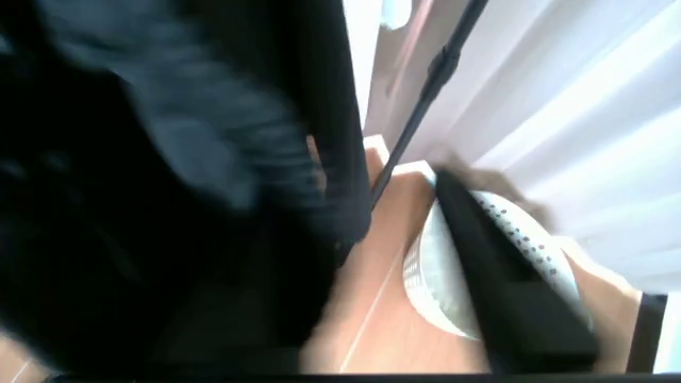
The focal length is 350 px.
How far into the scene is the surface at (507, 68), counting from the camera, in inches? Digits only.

30.5

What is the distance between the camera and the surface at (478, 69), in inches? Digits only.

31.2

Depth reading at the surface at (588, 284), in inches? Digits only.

49.9

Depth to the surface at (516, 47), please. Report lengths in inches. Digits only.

28.6

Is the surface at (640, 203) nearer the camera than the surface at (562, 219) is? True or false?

true

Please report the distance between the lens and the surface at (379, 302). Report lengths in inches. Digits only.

45.9

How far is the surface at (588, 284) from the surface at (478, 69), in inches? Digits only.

38.8

